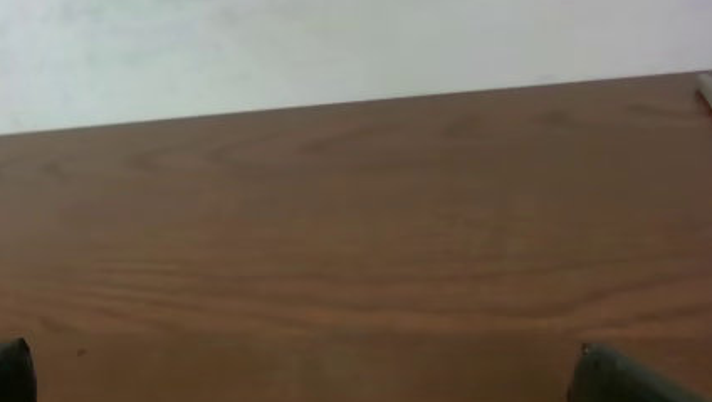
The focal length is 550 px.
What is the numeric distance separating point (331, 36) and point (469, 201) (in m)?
0.258

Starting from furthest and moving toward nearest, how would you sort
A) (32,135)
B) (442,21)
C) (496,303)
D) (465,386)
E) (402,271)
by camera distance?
1. (32,135)
2. (442,21)
3. (402,271)
4. (496,303)
5. (465,386)

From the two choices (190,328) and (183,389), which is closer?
(183,389)

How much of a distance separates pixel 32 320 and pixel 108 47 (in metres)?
0.362

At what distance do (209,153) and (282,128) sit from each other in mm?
84

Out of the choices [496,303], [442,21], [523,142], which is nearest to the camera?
[496,303]

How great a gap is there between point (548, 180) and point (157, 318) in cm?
30.6

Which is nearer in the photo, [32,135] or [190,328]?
[190,328]

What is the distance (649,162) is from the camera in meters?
0.440

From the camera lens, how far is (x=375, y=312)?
33.8 cm

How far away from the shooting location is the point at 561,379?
286 mm

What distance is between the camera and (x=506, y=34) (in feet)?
1.845

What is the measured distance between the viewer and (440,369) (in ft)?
0.979

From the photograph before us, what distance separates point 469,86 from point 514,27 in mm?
74

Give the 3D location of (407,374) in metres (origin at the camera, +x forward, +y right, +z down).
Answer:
(0.297, 0.026, 0.092)

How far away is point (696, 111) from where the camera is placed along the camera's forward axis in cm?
49.7

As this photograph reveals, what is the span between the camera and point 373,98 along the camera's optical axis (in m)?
0.613

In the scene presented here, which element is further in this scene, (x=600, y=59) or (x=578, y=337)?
(x=600, y=59)

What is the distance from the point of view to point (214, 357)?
32.1 cm

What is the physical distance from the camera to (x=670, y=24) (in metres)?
0.544

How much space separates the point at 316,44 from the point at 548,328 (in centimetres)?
39.0

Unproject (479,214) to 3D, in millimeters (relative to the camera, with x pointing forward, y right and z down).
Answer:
(410, 89, 10)

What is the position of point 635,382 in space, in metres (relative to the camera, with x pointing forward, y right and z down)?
(0.084, 0.040, 0.026)
